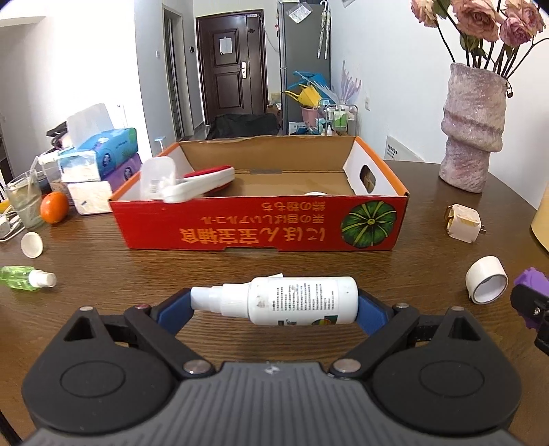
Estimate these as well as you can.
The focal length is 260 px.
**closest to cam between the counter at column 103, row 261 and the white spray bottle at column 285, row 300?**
the white spray bottle

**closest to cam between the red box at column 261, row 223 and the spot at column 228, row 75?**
the red box at column 261, row 223

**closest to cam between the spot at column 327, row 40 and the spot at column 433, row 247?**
the spot at column 433, row 247

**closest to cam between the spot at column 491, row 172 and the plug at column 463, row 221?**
the plug at column 463, row 221

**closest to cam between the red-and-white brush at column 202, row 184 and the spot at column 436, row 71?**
the red-and-white brush at column 202, row 184

